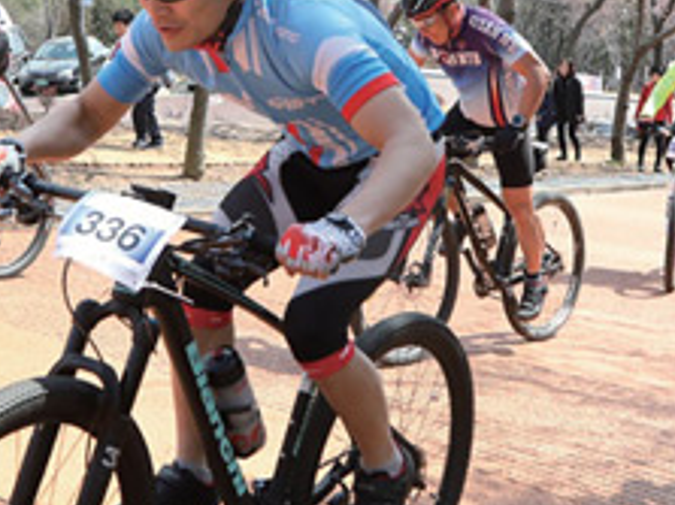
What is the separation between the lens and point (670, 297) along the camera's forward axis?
8932mm

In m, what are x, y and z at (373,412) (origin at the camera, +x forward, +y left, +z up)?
(3.07, -0.09, -0.40)

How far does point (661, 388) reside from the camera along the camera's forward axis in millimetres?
6340

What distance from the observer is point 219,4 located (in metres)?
2.77

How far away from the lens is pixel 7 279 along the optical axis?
734 cm

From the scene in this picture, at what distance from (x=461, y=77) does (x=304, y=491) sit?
375 cm

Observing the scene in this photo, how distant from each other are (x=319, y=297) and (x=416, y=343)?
0.50 m

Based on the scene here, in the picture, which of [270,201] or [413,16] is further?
[413,16]

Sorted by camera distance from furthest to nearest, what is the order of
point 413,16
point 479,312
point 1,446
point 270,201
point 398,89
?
point 479,312 > point 413,16 > point 270,201 > point 398,89 > point 1,446

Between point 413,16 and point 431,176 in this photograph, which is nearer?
point 431,176

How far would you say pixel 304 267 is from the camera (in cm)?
237

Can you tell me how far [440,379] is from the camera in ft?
11.6

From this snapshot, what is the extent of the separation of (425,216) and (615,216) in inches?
407

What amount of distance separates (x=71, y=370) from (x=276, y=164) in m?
1.09

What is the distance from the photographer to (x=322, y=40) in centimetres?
280

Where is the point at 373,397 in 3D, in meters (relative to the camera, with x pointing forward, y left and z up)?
(3.05, -0.09, -0.36)

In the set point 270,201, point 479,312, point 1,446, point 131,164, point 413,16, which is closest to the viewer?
point 1,446

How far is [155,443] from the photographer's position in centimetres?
462

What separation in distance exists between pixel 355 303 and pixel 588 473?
2.27 meters

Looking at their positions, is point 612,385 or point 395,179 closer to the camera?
point 395,179

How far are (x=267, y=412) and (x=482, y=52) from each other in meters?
2.32

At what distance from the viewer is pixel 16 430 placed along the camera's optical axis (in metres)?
2.33

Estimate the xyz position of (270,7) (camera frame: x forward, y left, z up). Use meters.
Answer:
(2.87, 0.16, 0.60)
